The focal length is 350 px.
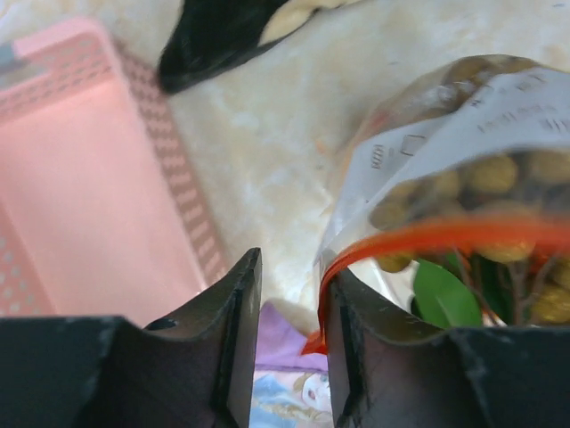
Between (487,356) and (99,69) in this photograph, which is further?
(99,69)

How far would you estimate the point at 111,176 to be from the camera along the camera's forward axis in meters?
0.326

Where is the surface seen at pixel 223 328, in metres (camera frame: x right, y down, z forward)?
(-0.014, 0.024, 0.074)

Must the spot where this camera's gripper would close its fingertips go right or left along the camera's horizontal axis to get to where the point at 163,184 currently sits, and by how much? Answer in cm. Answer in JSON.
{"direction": "left", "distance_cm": 8.9}

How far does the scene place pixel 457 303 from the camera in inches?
5.89

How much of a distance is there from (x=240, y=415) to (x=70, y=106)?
0.334m

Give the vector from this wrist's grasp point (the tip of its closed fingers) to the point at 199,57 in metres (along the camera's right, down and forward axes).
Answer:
(-0.066, -0.131, 0.098)

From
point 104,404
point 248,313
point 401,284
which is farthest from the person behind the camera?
point 401,284

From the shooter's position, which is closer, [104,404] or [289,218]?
[104,404]

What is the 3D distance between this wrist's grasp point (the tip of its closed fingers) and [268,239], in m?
0.179

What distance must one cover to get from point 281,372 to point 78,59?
12.74 inches

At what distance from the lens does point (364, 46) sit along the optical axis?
0.943 ft

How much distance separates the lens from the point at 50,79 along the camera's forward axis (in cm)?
27.0

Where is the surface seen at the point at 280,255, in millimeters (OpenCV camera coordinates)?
(-9, 39, 330)

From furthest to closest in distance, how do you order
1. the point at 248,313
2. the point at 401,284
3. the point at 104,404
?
the point at 401,284 > the point at 248,313 > the point at 104,404

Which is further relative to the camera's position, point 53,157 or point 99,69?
point 53,157

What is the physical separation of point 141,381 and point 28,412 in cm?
1.1

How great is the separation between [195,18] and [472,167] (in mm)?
199

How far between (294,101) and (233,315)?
249mm

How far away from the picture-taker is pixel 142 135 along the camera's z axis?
0.235m

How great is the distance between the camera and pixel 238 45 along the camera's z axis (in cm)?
25.0

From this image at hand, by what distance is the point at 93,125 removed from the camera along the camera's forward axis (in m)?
0.319

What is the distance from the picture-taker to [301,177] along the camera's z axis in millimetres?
314

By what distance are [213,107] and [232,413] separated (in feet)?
0.903

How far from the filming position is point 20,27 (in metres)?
0.307

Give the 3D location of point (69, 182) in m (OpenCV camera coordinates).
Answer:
(-0.210, -0.031, 0.330)

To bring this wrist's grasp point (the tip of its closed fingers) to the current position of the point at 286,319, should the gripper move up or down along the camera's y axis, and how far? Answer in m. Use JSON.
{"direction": "down", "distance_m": 0.081}
